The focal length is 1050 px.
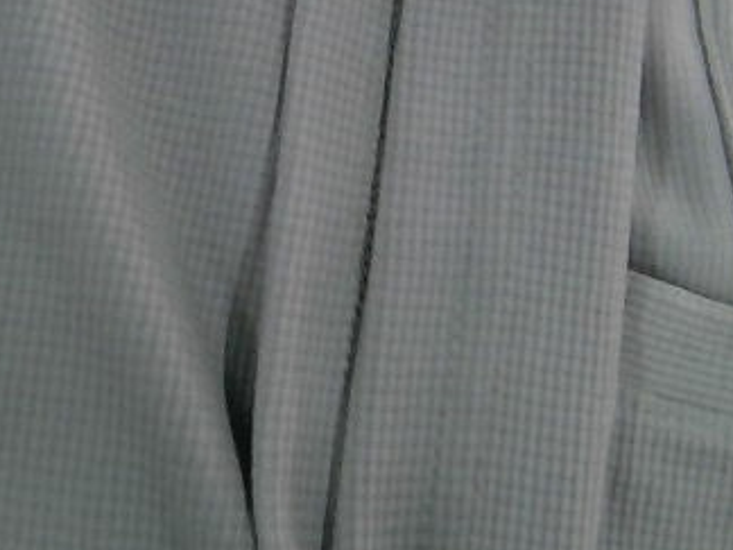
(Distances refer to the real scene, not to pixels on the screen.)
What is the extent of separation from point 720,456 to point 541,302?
4.1 centimetres

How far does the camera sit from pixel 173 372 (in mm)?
150

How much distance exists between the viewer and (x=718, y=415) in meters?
0.180

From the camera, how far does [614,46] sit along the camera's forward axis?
18.0 cm

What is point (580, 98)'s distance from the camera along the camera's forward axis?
17.7 cm

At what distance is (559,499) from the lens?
0.162 metres

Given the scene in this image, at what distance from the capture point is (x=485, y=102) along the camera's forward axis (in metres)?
0.174

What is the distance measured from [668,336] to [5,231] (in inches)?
4.24

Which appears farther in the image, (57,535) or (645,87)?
(645,87)

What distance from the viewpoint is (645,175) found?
18.5 cm

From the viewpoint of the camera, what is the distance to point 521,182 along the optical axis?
0.172 metres

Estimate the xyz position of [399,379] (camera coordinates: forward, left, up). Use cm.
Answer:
(16.1, -0.5, -1.6)

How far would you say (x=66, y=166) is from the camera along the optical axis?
0.149 metres

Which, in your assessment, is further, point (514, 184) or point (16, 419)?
point (514, 184)

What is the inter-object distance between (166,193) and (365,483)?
0.053 meters

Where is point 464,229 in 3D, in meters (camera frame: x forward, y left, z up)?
(0.170, -0.016, 0.007)

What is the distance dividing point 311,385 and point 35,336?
42 mm

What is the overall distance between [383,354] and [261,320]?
1.9 centimetres

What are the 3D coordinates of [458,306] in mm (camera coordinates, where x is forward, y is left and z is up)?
(166, -14, -5)

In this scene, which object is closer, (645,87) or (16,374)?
(16,374)

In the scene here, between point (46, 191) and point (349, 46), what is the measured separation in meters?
0.054
